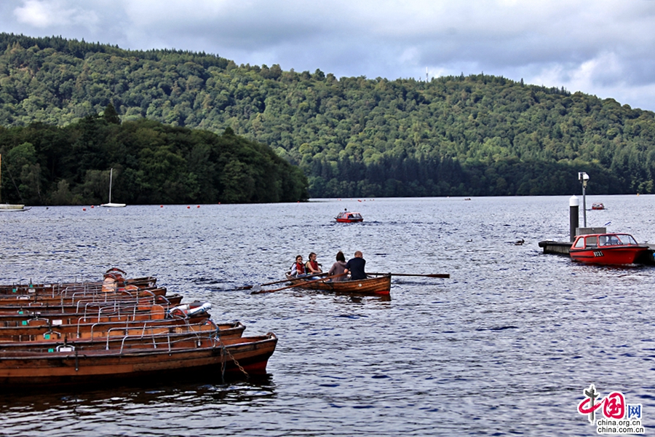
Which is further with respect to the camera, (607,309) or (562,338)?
(607,309)

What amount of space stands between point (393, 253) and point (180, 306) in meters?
40.0

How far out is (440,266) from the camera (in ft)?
165

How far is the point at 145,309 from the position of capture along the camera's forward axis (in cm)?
2509

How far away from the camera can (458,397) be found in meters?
17.7

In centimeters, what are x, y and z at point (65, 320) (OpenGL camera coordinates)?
(-835, -325, -2350)

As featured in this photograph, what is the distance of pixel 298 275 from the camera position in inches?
1470

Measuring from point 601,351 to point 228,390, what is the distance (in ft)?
37.4

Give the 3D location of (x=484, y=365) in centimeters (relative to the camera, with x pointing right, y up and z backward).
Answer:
(439, -411, -2069)

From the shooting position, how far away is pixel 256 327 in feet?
88.2

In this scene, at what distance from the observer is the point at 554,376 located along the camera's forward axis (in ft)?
63.7

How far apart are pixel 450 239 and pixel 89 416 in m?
65.7

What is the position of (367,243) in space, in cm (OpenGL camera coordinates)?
(404, -251, -7388)

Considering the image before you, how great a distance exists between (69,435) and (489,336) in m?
14.4

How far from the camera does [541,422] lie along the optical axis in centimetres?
1586

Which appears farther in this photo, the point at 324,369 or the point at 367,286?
the point at 367,286

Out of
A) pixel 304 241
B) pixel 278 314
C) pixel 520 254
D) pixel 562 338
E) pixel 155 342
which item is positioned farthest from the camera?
pixel 304 241

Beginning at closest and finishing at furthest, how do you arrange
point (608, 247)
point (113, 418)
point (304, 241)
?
point (113, 418) → point (608, 247) → point (304, 241)

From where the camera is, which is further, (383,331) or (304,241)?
(304,241)

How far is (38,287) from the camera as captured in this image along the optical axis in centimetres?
3128

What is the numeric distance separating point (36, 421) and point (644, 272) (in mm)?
37426

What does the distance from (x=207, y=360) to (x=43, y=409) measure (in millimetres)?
4038

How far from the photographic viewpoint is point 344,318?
2861 cm
